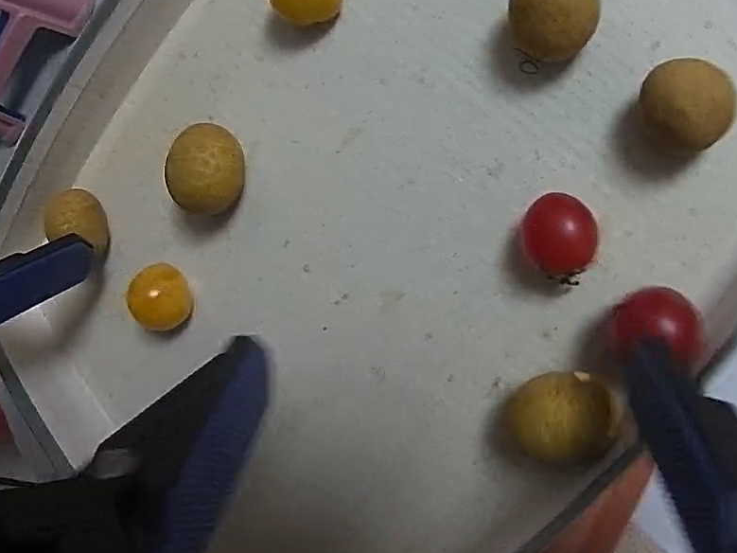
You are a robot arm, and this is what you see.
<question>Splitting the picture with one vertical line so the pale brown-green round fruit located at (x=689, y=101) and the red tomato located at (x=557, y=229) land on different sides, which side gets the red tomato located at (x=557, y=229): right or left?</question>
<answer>left</answer>
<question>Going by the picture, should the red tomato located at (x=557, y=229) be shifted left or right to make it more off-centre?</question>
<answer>right</answer>
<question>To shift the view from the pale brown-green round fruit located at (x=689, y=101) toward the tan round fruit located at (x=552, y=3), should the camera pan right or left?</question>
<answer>left</answer>
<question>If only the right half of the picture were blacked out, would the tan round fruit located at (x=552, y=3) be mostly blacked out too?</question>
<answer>yes</answer>
